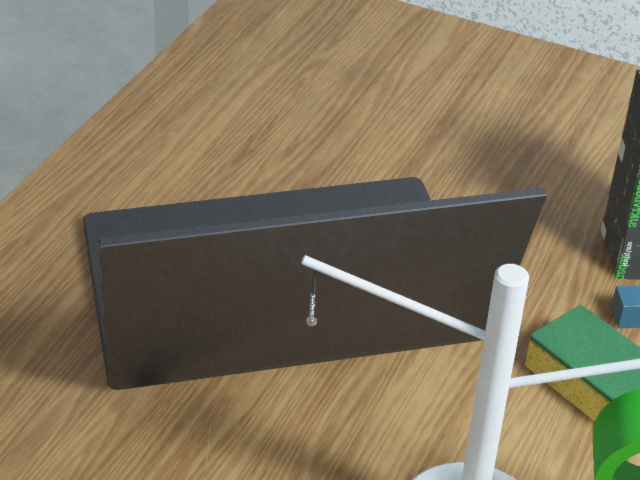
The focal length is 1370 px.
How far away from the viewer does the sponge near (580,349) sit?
1.167 metres
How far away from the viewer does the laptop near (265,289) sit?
1.078 metres
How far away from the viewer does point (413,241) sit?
1.065 metres
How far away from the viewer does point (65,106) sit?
2.636 metres
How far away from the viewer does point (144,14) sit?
2.906 metres
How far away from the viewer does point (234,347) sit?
1.144 metres
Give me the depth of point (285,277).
1.070 metres
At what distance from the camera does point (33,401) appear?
1.150 metres
